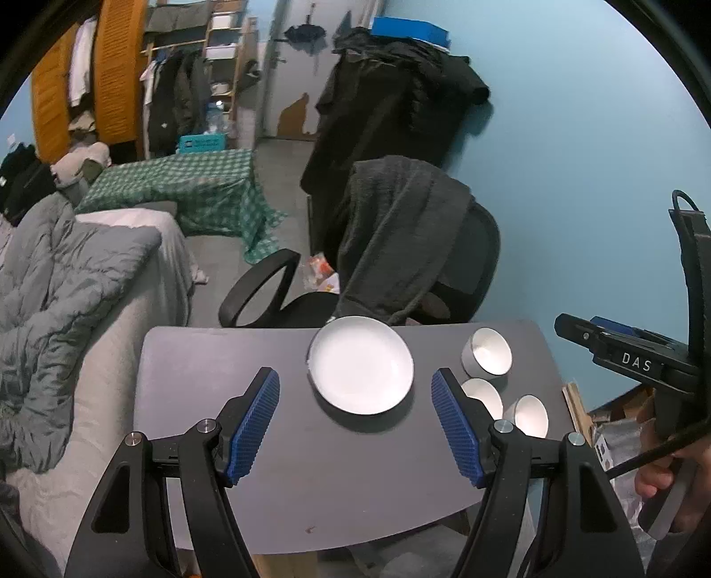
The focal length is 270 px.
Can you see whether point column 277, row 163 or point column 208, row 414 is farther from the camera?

Point column 277, row 163

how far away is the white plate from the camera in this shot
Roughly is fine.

44 cm

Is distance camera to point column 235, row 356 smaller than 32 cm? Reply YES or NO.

NO

